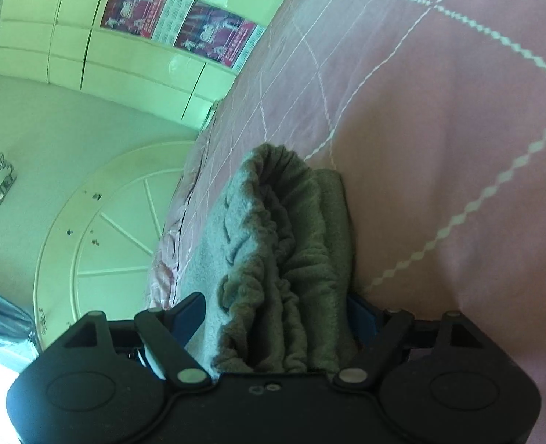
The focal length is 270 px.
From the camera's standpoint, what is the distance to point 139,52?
59.53 inches

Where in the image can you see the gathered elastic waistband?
(277, 248)

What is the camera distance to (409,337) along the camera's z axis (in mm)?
78

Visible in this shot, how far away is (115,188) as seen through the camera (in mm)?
1405

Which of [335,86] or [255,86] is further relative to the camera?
[255,86]

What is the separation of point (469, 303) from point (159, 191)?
1673 millimetres

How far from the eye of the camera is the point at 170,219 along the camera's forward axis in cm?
113.3

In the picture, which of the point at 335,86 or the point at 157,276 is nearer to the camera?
the point at 335,86

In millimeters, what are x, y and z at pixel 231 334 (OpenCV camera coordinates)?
(-16, 44, 100)

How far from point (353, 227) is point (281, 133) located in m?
0.252

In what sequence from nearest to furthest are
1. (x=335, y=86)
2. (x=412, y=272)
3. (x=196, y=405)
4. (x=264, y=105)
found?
(x=196, y=405) → (x=412, y=272) → (x=335, y=86) → (x=264, y=105)

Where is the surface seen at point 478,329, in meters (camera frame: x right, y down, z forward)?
(0.069, 0.035, 0.068)

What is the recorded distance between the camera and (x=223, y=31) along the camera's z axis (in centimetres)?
147.7

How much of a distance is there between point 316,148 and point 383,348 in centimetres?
21.0

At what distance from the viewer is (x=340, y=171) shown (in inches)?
7.42

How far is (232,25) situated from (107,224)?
1.446 meters

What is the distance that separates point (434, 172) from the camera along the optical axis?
111 millimetres

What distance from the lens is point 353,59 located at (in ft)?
0.774
